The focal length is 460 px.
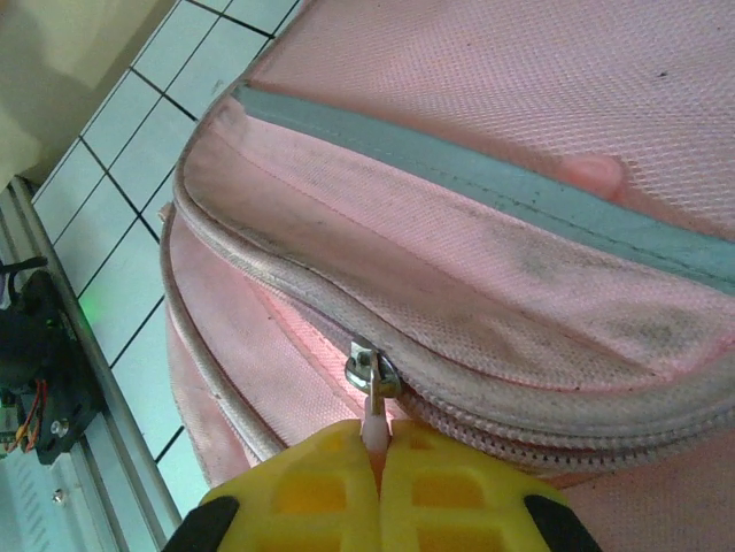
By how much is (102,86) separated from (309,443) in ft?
2.20

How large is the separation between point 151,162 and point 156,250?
0.10 meters

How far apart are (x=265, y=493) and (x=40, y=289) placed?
0.47m

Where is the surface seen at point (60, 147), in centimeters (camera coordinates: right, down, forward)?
(-41.0, -17.7, 60.0)

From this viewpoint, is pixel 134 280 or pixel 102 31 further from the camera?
pixel 102 31

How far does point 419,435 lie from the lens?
0.08m

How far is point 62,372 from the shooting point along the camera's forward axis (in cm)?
37.1

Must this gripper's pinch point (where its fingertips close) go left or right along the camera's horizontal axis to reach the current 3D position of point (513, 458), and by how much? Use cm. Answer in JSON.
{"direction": "right", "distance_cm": 2.7}

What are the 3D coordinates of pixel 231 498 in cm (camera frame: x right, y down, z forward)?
(-1.9, 3.1, 6.3)

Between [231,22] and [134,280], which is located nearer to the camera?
[134,280]

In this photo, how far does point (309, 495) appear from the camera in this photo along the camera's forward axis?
0.07 m

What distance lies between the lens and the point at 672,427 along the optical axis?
0.09m

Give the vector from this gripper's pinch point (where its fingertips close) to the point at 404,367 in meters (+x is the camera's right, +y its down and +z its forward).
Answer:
(0.006, -0.016, 0.002)

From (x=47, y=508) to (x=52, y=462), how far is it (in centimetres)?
3.3

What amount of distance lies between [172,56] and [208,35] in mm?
52

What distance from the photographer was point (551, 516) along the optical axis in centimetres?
5.7

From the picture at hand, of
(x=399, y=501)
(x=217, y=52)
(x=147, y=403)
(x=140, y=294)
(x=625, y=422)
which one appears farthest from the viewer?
(x=217, y=52)

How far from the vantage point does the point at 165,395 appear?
32.1cm

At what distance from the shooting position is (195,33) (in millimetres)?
472

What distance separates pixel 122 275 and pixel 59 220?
16.3 cm

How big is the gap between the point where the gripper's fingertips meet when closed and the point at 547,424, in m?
0.03

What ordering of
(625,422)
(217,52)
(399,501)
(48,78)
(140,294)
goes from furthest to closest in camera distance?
(48,78) > (217,52) > (140,294) > (625,422) > (399,501)

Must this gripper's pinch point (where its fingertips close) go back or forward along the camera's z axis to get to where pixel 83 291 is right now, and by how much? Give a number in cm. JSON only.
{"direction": "forward", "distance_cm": 32.4}

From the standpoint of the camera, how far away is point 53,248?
1.558 ft

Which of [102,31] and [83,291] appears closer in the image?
[83,291]

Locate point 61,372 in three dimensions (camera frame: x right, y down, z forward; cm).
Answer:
(-25.2, 7.5, 37.1)

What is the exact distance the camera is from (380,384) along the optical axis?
9.6 centimetres
